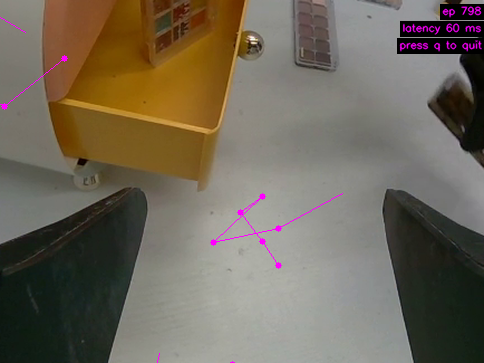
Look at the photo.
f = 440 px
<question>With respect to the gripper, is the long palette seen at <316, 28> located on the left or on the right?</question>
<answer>Right</answer>
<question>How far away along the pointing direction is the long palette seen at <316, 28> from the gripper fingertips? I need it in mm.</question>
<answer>390 mm</answer>
